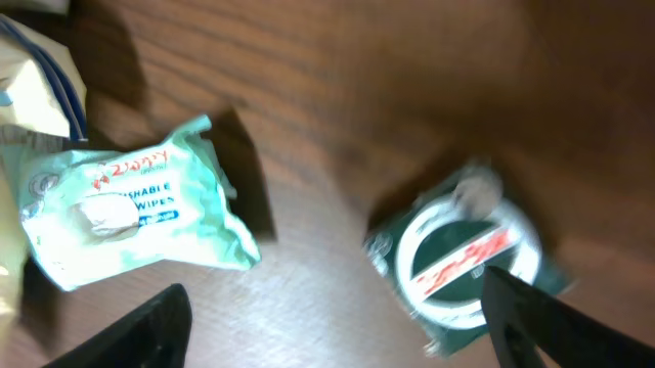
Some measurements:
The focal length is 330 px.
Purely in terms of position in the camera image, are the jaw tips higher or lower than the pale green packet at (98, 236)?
In the camera image, the jaw tips appear lower than the pale green packet at (98, 236).
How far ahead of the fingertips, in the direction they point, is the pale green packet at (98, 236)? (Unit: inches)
That'd be 2.1 in.
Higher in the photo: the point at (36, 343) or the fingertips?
In the photo, the fingertips appear higher than the point at (36, 343).
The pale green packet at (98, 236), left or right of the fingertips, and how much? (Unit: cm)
10.3 cm left to line up with the pale green packet at (98, 236).
